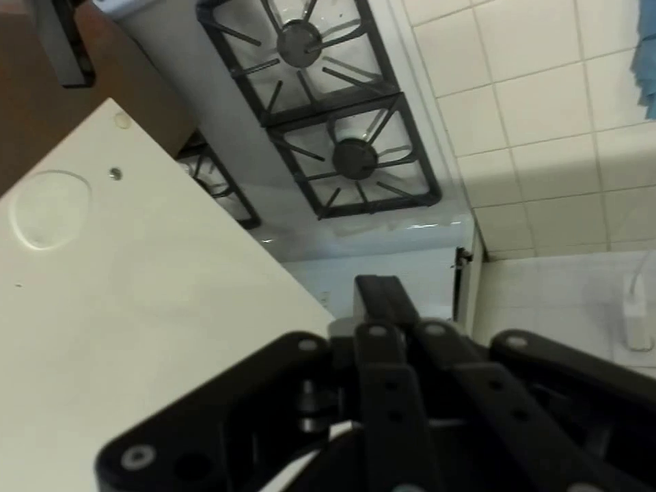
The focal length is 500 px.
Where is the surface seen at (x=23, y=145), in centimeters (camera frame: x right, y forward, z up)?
(-37.6, 59.4, 12.5)

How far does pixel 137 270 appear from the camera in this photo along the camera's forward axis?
1.043 feet

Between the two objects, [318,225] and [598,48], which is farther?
[318,225]

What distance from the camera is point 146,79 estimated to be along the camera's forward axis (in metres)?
0.83

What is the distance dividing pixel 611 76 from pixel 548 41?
9.5 centimetres

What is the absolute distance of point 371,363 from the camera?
108 mm

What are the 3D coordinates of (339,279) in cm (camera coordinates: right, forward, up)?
(2.0, 93.7, -6.3)

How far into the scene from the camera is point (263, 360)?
113mm

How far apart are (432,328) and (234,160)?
91.1 cm

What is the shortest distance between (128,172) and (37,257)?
84mm

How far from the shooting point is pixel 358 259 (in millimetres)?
953

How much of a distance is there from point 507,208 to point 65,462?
2.605 feet

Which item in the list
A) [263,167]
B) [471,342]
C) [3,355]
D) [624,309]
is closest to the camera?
[471,342]

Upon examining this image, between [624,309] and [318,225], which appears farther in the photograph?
[318,225]

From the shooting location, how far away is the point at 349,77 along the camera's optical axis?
2.562 ft

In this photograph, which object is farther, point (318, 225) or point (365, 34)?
point (318, 225)

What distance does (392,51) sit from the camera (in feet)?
2.41

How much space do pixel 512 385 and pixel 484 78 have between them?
706 millimetres

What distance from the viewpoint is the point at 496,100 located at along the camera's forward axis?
750 mm

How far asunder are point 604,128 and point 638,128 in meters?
0.04

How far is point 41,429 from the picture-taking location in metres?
0.26

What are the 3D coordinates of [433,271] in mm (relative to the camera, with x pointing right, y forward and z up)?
(176, 857, -43)

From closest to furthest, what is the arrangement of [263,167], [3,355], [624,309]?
[3,355] < [624,309] < [263,167]
